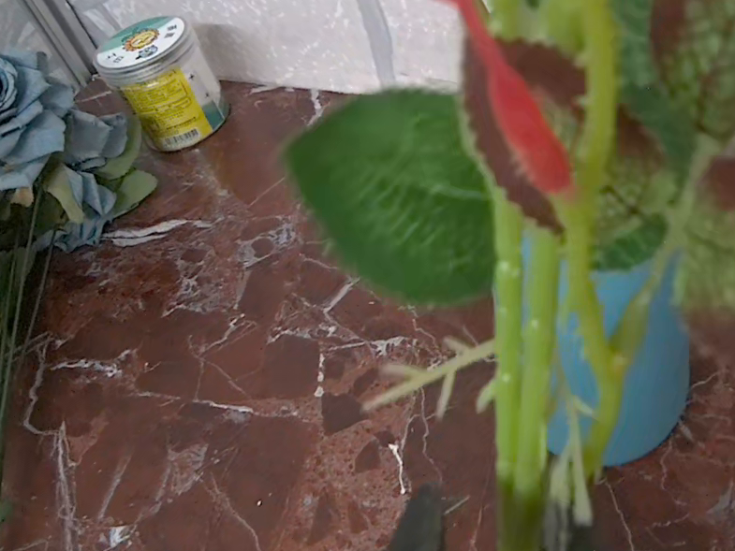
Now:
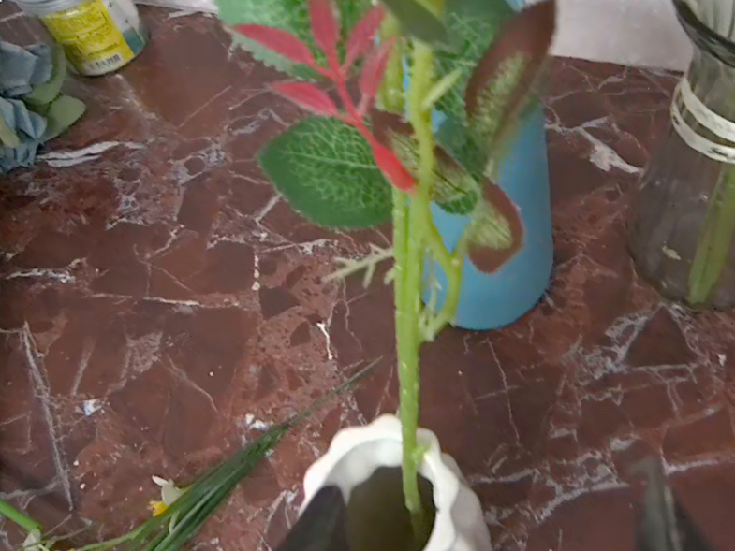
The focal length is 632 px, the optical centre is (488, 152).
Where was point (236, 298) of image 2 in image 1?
[295, 406]
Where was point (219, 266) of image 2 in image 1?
[279, 365]
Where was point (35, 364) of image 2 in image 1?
[64, 475]
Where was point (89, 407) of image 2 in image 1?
[115, 536]
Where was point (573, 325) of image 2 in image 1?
[721, 466]
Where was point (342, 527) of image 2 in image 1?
on the gripper
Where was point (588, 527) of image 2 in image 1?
out of view
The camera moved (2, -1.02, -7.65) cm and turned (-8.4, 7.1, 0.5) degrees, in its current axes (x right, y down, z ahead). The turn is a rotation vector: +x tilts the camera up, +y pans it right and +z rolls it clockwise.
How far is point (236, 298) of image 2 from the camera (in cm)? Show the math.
Match in image 1: (295, 406)
Lens distortion: small, but non-square pixels can throw off triangulation
Estimated depth: about 45.5 cm
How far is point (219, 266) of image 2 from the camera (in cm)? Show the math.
Match in image 1: (279, 365)
Lens distortion: small, but non-square pixels can throw off triangulation
Estimated depth: about 47.2 cm
